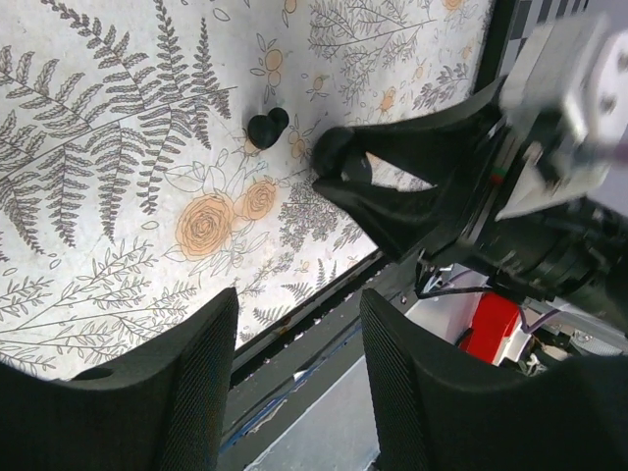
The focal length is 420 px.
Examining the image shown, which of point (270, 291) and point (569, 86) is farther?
point (270, 291)

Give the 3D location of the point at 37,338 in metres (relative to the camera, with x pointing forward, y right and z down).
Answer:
(0.187, -0.125, 0.046)

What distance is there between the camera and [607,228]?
21.6 centimetres

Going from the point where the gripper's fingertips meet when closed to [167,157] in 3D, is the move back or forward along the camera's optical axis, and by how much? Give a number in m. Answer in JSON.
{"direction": "forward", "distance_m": 0.053}

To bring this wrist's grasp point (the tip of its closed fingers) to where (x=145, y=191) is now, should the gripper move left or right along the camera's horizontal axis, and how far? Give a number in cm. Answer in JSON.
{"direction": "left", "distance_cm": 7.6}

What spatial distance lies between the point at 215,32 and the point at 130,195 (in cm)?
8.6

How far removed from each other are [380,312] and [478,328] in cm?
96.4

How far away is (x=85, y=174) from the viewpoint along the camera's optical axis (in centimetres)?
17.6

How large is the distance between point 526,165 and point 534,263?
0.200 ft

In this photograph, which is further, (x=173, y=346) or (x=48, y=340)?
(x=48, y=340)

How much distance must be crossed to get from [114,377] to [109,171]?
137 mm

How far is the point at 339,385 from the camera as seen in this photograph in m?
0.493

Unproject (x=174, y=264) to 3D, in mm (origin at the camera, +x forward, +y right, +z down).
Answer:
(232, -78, 16)

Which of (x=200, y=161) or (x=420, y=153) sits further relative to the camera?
(x=420, y=153)

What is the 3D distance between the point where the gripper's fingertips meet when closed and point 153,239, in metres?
0.103

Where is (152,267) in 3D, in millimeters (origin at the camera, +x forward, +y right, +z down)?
(222, -86, 17)

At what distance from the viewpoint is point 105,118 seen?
17.3 cm

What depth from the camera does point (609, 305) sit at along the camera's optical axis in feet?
0.714

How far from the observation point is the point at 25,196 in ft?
0.526

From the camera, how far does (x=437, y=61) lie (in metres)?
0.371

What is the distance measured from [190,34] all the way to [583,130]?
163 millimetres

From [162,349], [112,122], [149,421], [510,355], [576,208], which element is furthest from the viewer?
[510,355]

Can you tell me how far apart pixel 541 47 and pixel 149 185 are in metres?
0.175

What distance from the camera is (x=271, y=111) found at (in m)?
0.238

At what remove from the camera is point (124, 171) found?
0.618 feet

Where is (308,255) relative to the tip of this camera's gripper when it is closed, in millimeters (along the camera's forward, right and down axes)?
(186, 0, -4)

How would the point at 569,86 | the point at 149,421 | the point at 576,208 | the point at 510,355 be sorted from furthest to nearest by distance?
the point at 510,355 > the point at 576,208 > the point at 569,86 > the point at 149,421
